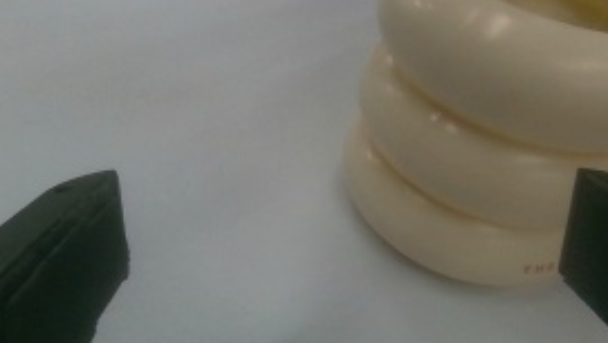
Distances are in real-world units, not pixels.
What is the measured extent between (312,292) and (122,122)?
120 mm

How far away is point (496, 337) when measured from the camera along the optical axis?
0.174 m

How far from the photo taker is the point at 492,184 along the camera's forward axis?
145mm

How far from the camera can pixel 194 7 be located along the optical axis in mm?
308

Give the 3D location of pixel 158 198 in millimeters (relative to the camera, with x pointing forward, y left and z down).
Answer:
(196, 59, 11)

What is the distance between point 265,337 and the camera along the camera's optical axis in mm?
163

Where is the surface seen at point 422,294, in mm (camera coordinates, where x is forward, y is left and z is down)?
(182, -44, 46)

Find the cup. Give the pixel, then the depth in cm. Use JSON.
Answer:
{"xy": [539, 102], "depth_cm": 12.4}

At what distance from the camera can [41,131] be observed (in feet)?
0.700

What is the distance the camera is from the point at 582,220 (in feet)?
0.276

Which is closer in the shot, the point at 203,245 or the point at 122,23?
the point at 203,245

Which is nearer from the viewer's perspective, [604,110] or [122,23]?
[604,110]

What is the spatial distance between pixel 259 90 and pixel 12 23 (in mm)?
148

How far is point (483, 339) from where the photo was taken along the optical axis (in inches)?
6.78

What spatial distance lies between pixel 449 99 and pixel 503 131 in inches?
0.67

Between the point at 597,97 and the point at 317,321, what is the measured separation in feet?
0.358

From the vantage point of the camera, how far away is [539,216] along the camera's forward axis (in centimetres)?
14.8

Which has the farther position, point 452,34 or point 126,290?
point 126,290
